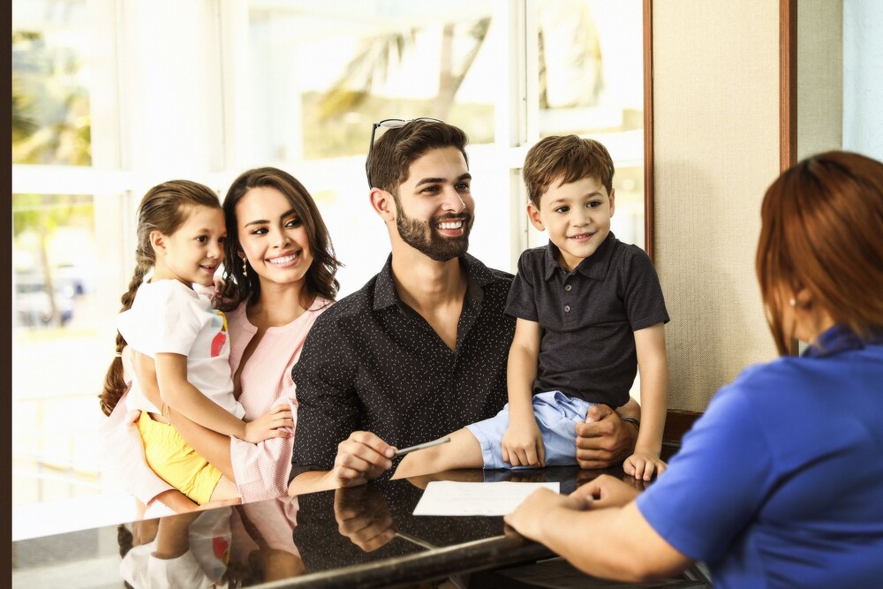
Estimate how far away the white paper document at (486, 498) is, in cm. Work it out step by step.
Edge pixels: (423, 492), (559, 492)
True size ≈ 24.1 cm
Size in the image = 559 − 423 = 136 px
Focal length ≈ 900 px
Distance from the camera = focal length × true size / size in the image = 900 × 24.1 / 136 = 159.5 cm
